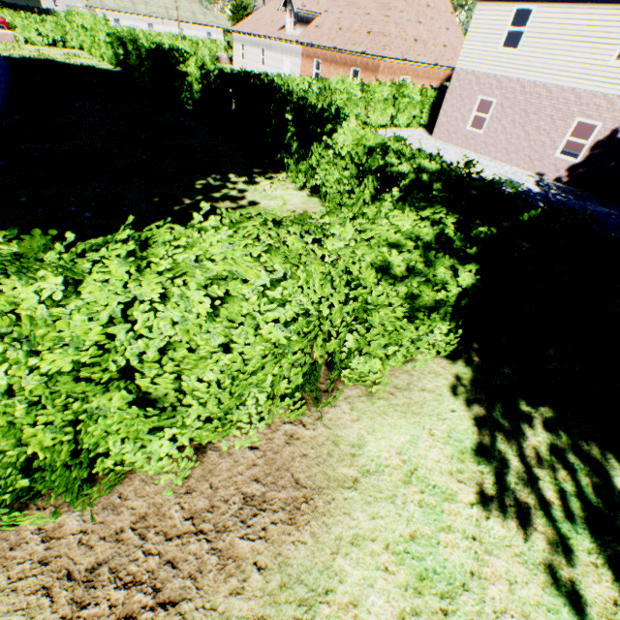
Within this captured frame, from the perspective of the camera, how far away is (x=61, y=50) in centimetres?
3005

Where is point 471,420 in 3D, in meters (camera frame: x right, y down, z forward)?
(2.24, 1.54, 4.31)

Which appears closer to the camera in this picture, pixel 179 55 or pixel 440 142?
pixel 179 55

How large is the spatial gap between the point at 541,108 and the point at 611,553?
1842 cm

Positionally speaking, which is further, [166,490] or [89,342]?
[166,490]

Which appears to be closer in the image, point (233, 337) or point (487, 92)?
point (233, 337)

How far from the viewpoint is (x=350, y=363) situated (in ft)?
12.6

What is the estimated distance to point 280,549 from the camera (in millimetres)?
2969

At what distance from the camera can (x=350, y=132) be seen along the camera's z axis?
737 cm

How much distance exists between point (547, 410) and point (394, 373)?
7.53 feet

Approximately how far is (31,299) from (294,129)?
8879 mm

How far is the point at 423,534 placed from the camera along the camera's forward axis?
321 cm

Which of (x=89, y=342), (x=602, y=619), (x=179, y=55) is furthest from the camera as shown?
(x=179, y=55)

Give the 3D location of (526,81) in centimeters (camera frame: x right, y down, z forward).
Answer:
(1040, -1096, 1489)

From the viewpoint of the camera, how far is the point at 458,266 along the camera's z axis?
3.57 meters

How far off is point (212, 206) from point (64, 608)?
7870mm

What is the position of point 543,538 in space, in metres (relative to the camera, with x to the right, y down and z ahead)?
(2.51, 2.44, 3.32)

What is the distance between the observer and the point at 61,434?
2289 mm

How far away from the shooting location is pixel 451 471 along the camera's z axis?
12.3ft

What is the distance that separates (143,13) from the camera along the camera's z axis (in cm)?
5078

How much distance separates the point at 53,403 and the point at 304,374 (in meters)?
2.24

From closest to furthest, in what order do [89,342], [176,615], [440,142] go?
[89,342] → [176,615] → [440,142]

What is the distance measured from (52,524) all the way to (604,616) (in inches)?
206
